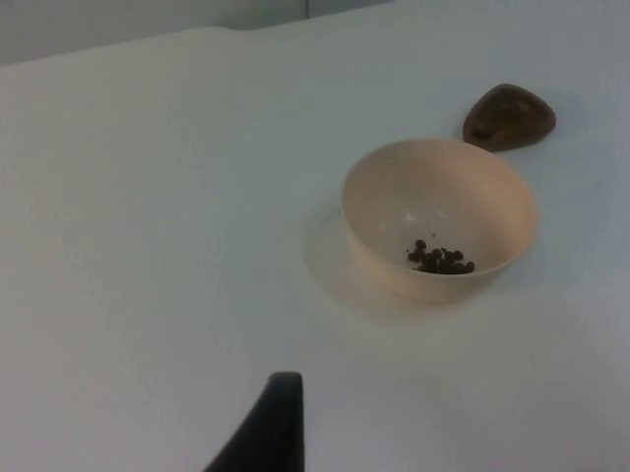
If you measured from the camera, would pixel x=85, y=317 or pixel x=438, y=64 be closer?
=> Pixel x=85, y=317
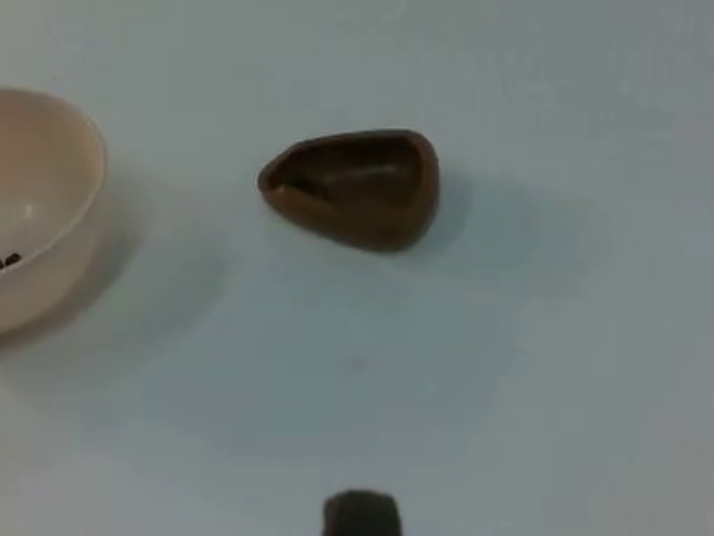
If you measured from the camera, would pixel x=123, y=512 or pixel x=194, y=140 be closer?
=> Pixel x=123, y=512
